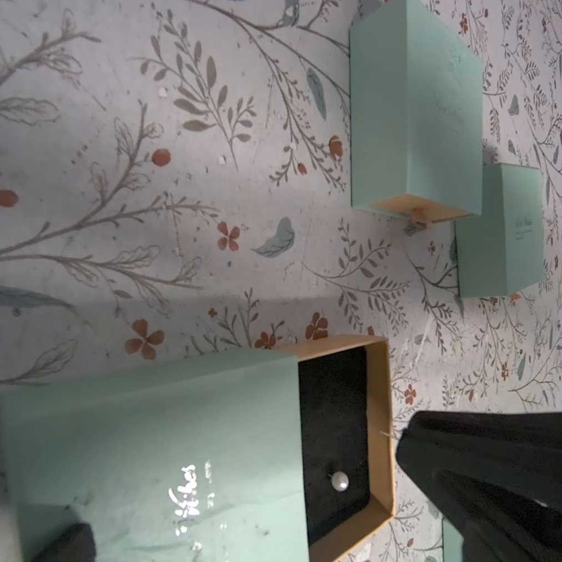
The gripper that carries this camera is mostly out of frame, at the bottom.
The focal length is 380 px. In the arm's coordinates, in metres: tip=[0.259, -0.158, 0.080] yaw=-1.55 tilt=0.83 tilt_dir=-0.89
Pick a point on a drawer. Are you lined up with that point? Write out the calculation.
Drawer: at (379, 399)
Where the gripper would land if lowered straight down: (219, 505)
Gap right in the picture ≈ 0.091 m
Gap up in the picture ≈ 0.019 m
Picture right, in the arm's axes = (cos(yaw), sin(yaw)) = (cos(-1.55), sin(-1.55)) = (0.021, -1.000)
Picture up, in the arm's axes = (-sin(yaw), cos(yaw)) = (1.000, 0.021)
Move = gap right × picture right + gap up × picture up = 0.091 × (0.021, -1.000) + 0.019 × (1.000, 0.021) = (0.021, -0.091) m
Target = tip + move = (0.259, -0.158) + (0.021, -0.091) = (0.280, -0.249) m
Length of the move = √(0.021² + (-0.091)²) = 0.093 m
Lined up (within 0.02 m)? 0.093 ≥ 0.02, so no
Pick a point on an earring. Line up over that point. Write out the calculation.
Earring: at (341, 481)
Where the gripper would land if lowered straight down: (219, 505)
Gap right in the picture ≈ 0.074 m
Gap up in the picture ≈ -0.016 m, after correcting for the viewing angle (in raw pixels, the point is above the landing spot)
Picture right, in the arm's axes = (cos(yaw), sin(yaw)) = (cos(-1.55), sin(-1.55)) = (0.021, -1.000)
Picture up, in the arm's axes = (-sin(yaw), cos(yaw)) = (1.000, 0.021)
Move = gap right × picture right + gap up × picture up = 0.074 × (0.021, -1.000) + (-0.016) × (1.000, 0.021) = (-0.014, -0.074) m
Target = tip + move = (0.259, -0.158) + (-0.014, -0.074) = (0.245, -0.232) m
Length of the move = √((-0.014)² + (-0.074)²) = 0.075 m
Already lined up (within 0.02 m)? 0.075 ≥ 0.02, so no
